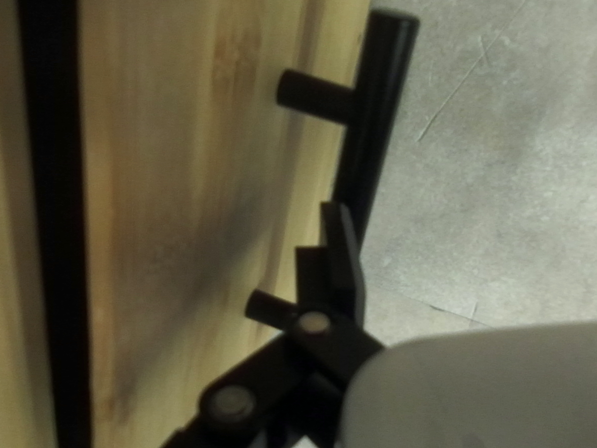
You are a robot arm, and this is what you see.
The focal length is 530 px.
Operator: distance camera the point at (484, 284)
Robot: approximately 24.0 cm
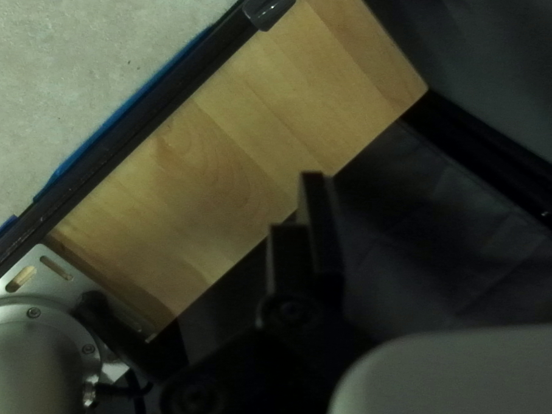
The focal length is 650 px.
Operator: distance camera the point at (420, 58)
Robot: approximately 75.9 cm
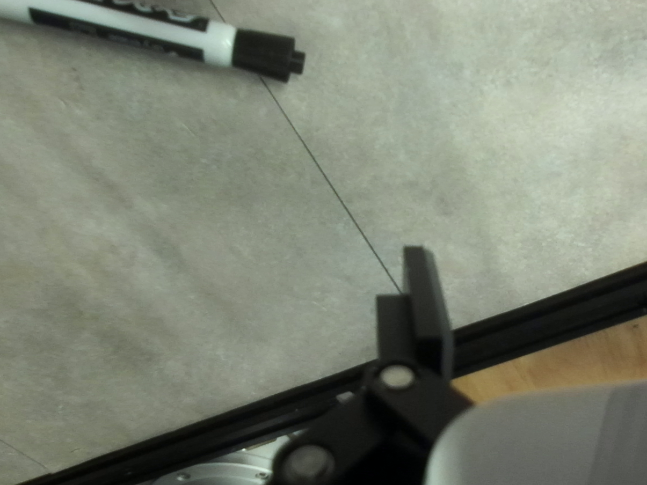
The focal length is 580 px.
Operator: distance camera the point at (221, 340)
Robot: approximately 34.9 cm
